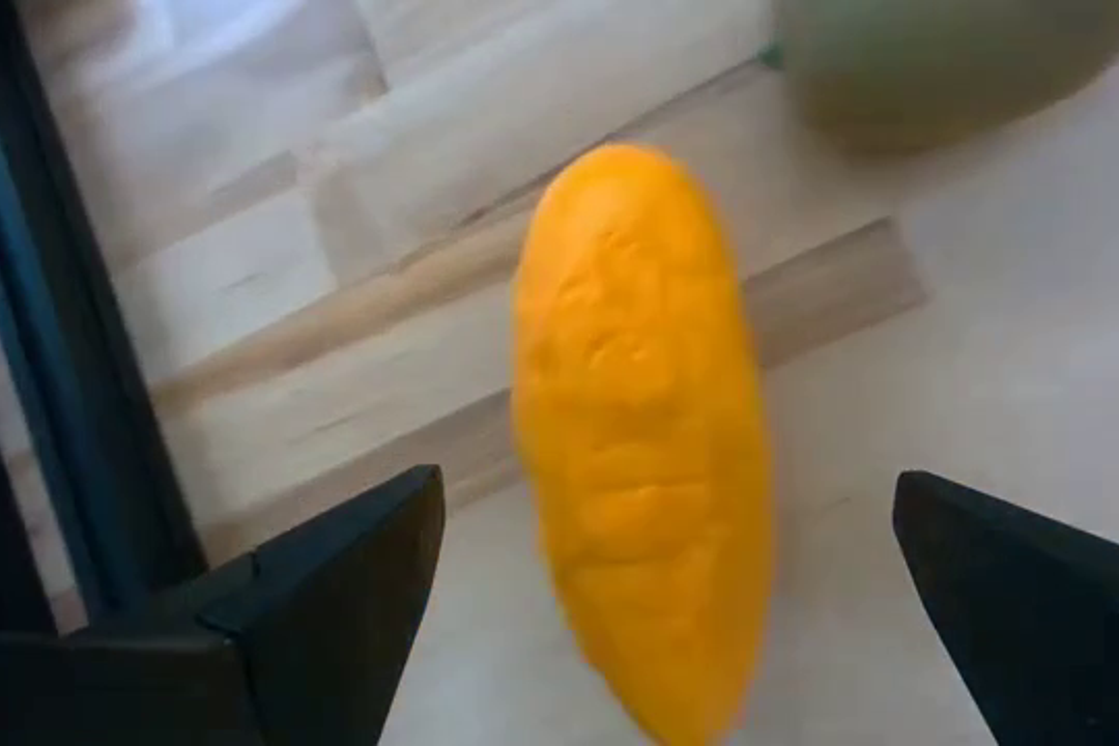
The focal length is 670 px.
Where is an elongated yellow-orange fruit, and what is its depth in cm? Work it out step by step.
Pixel: (635, 365)
Opposite edges: (527, 464), (762, 429)
Apparent size = sqrt((762 - 527)^2 + (464 - 429)^2) = 238 px
Actual size: about 4.3 cm
Depth = focal length * actual size / apparent size = 670 * 4.3 / 238 = 12.1 cm
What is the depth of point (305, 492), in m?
0.18
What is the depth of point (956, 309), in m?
0.15
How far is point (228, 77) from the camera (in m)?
0.19
